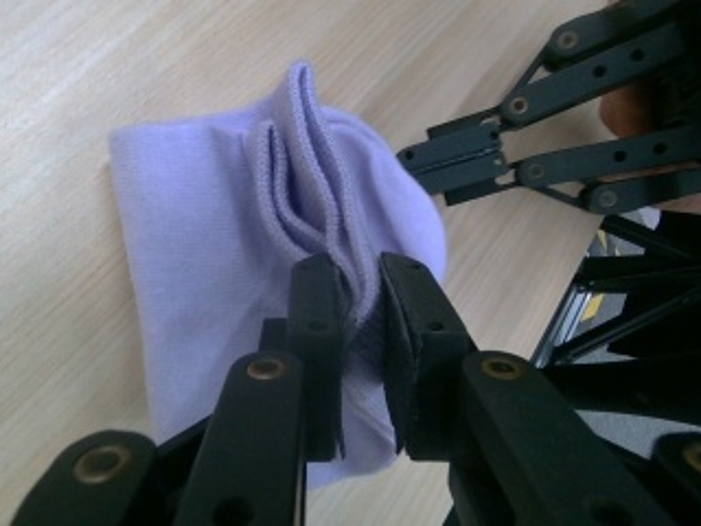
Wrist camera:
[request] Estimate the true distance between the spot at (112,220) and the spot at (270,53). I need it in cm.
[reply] 8 cm.
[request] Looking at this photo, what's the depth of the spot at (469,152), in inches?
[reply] 6 in.
